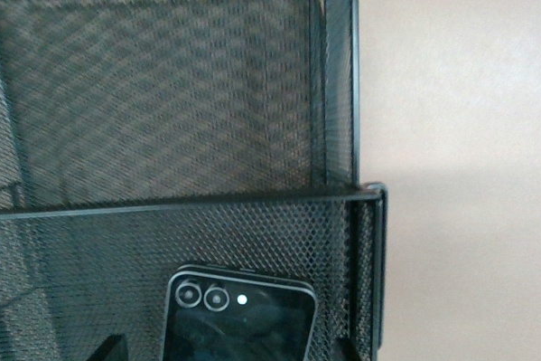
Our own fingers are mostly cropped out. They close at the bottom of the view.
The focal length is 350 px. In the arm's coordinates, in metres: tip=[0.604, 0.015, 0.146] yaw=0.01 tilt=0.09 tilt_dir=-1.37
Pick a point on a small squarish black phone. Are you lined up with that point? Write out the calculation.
Small squarish black phone: at (237, 357)
Going straight down, the gripper lands at: (235, 327)
Gap right in the image ≈ 0.001 m
Gap up in the image ≈ -0.018 m
Image right, in the arm's axes = (cos(yaw), sin(yaw)) = (cos(0.01), sin(0.01)) = (1.000, 0.010)
Image up, in the arm's axes = (-sin(yaw), cos(yaw)) = (-0.010, 1.000)
Move = gap right · image right + gap up · image up = 0.001 · (1.000, 0.010) + (-0.018) · (-0.010, 1.000) = (0.001, -0.018) m
New position = tip + move = (0.604, 0.015) + (0.001, -0.018) = (0.605, -0.003) m
Length of the move = √(0.001² + (-0.018)²) = 0.018 m
Lined up (within 0.02 m)? 0.018 < 0.02, so yes
